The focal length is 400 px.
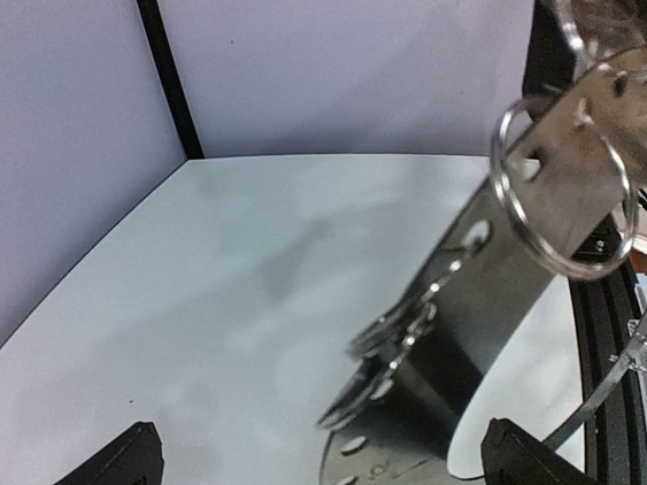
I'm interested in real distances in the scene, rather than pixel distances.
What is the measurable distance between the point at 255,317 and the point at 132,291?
19.8 centimetres

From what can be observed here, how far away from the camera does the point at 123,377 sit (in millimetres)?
369

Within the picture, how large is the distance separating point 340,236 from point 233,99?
434 millimetres

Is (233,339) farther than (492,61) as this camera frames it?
No

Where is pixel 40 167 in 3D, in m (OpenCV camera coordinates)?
(-0.454, -0.121, 0.514)

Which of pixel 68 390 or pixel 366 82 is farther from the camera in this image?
pixel 366 82

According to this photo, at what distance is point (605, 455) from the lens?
22.0cm

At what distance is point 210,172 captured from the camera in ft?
2.44

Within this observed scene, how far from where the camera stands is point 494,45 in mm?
541

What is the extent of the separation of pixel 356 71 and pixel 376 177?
0.673ft

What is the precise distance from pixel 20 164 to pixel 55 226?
12.5 centimetres

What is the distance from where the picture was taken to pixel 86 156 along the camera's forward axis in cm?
60.1

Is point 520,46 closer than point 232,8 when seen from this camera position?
Yes

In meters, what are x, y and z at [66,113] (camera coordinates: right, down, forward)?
(-0.434, -0.219, 0.544)

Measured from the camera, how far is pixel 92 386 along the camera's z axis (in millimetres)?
362

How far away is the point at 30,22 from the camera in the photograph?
43.6 centimetres

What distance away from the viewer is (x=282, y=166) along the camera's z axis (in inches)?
27.85
